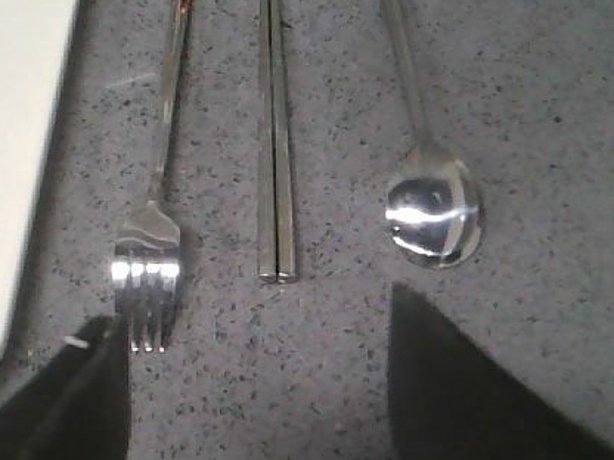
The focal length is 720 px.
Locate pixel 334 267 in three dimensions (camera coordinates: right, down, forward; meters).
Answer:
(0.010, 0.014, 0.276)

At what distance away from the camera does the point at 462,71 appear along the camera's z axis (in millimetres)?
323

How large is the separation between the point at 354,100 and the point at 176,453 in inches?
6.29

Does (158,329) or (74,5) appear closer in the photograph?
(158,329)

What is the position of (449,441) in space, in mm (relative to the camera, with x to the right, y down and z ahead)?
(17, 25, 93)

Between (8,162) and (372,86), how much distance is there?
0.16 m

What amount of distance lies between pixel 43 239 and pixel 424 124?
162mm

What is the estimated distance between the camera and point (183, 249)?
0.28 metres

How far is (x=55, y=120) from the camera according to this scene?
301mm

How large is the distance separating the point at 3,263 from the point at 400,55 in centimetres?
18.7

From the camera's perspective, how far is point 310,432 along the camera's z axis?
0.25m

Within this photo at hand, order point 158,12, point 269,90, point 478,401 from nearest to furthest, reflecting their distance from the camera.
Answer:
1. point 478,401
2. point 269,90
3. point 158,12

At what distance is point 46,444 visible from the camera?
0.256 feet

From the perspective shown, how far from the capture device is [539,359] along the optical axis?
264mm

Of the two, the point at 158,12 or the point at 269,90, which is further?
the point at 158,12

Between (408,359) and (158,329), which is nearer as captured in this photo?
(408,359)

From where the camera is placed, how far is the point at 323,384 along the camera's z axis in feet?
0.84

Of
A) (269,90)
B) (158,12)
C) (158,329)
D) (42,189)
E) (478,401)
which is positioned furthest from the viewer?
(158,12)

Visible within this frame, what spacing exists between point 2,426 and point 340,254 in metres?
0.20

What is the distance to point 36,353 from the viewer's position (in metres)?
0.26

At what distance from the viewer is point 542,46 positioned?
1.090 ft

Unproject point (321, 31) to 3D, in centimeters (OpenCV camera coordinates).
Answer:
(0.7, -9.2, 33.2)

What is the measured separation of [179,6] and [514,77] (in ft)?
0.51
